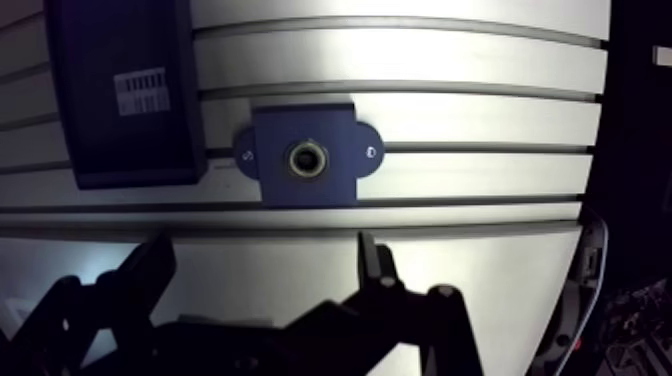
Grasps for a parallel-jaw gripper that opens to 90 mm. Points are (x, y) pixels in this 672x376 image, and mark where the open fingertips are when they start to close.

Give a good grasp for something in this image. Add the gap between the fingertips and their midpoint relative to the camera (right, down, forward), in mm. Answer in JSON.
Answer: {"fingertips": [[252, 152], [366, 150]], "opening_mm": 90, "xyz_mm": [-18, -37, 299]}

